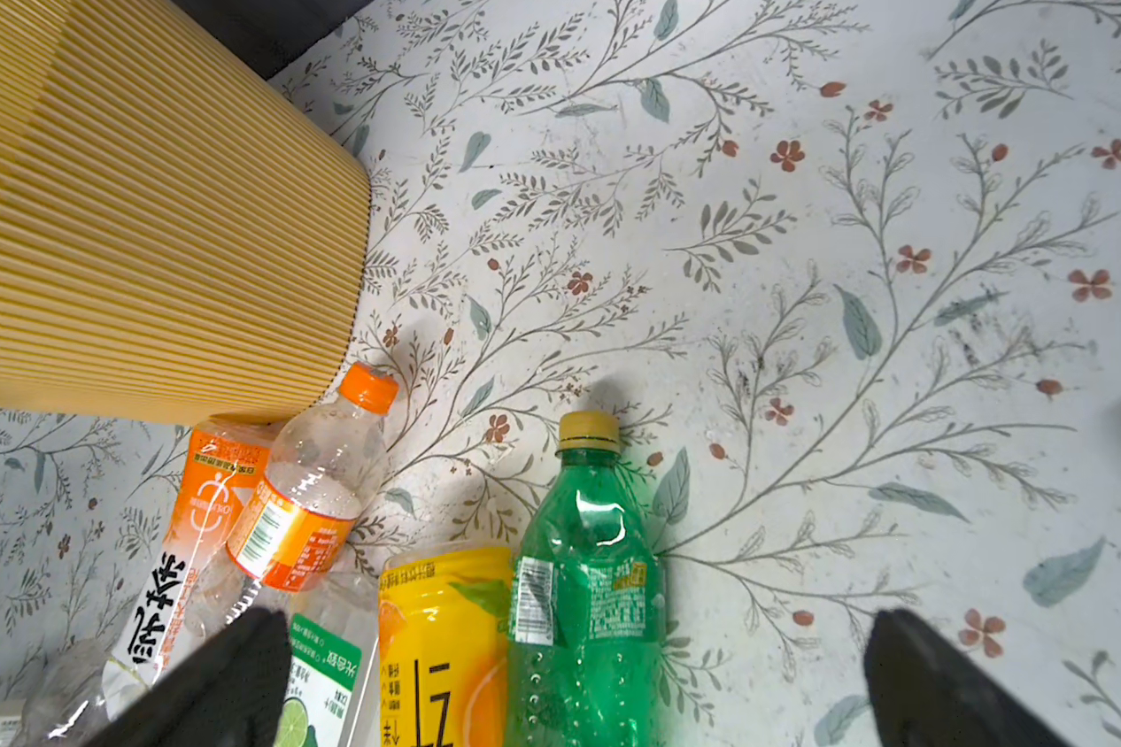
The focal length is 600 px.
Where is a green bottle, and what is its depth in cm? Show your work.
Position in the image: (589, 578)
Endpoints: (510, 626), (662, 633)
Apparent span = √((662 - 510)² + (633 - 626)²) = 152 px
Physical span ≈ 6.3 cm
Distance = focal length · physical span / apparent span = 600 · 6.3 / 152 = 24.9 cm
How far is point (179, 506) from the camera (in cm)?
35.4
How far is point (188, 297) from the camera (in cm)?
31.0
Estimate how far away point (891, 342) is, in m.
0.26
